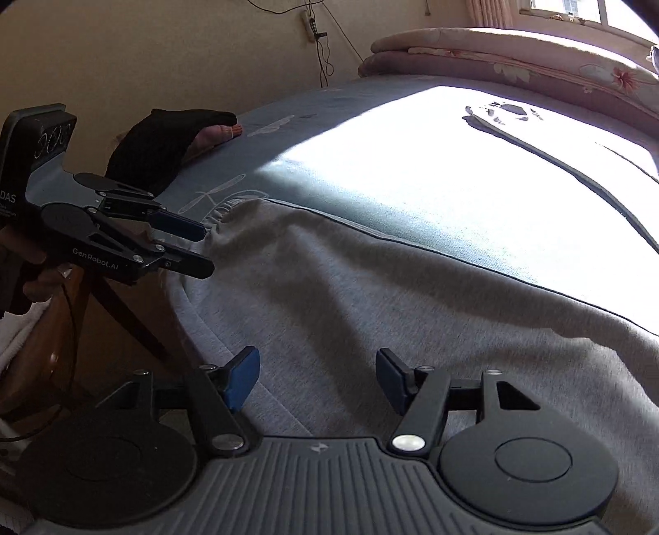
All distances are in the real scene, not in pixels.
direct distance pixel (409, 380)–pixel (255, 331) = 0.152 m
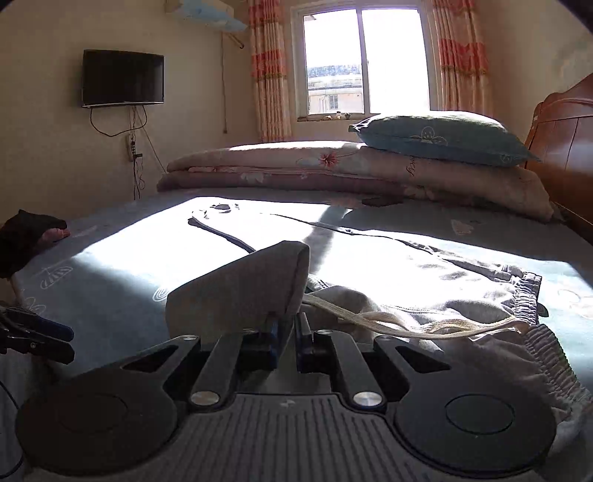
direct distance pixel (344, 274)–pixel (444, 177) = 0.700 m
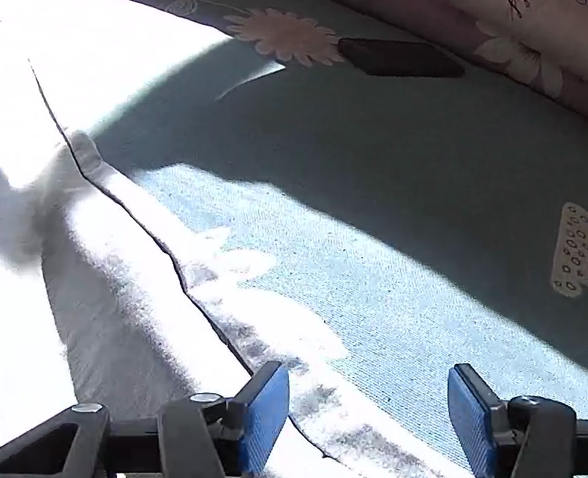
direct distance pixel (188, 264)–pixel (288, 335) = 0.064 m
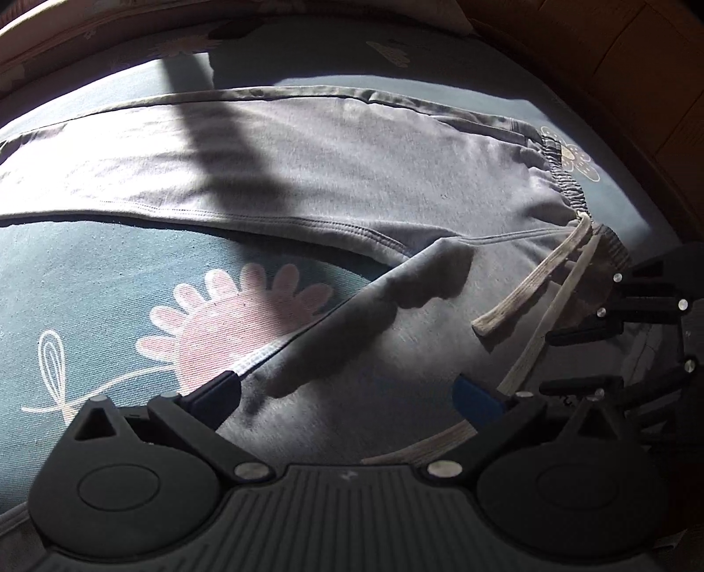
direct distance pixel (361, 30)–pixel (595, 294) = 0.695 m
